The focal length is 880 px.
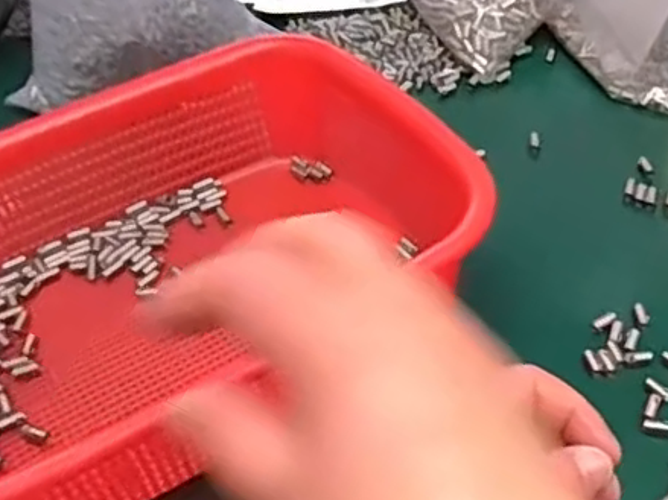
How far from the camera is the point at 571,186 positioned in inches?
19.14

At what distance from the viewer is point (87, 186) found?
48.3cm

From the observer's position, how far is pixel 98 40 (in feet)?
1.720

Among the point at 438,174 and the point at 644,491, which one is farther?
the point at 438,174

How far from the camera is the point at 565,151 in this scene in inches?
20.04

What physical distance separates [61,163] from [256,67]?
0.114 meters

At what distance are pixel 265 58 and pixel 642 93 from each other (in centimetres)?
22.5

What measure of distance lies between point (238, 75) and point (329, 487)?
1.099ft

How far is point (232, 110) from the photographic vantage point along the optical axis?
499 mm

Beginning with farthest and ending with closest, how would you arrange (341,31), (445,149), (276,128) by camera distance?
1. (341,31)
2. (276,128)
3. (445,149)

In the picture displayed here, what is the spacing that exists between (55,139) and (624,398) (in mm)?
305

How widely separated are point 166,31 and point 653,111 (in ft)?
0.956

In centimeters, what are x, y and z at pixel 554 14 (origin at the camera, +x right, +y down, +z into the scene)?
(14.5, -15.3, 57.9)

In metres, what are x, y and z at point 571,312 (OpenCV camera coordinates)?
(0.114, 0.030, 0.413)

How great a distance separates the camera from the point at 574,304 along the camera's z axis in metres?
0.416

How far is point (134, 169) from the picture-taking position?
492mm

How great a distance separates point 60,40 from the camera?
1.774 feet

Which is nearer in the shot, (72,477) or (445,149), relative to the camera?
(72,477)

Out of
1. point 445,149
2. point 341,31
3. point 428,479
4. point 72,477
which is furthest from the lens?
point 341,31

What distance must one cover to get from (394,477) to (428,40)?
1.459 ft

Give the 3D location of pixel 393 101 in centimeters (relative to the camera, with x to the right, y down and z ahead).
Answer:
(2.9, -6.9, 41.8)

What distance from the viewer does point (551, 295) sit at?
1.382ft
